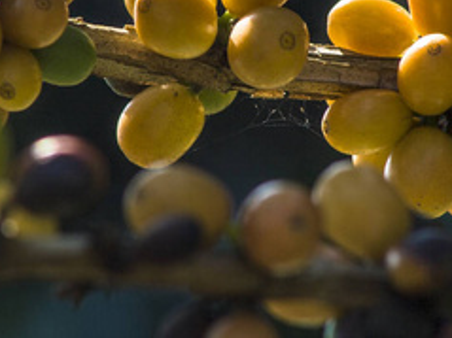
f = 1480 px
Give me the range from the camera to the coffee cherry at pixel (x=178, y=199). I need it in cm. 18.5 centimeters
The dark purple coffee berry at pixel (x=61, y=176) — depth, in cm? 18.0 centimeters
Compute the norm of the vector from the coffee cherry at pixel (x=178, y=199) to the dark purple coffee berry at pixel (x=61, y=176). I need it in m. 0.015 meters
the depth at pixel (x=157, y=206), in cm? 18.5 centimeters
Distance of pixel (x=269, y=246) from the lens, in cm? 18.3 centimeters
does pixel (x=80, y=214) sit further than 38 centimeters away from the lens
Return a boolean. false
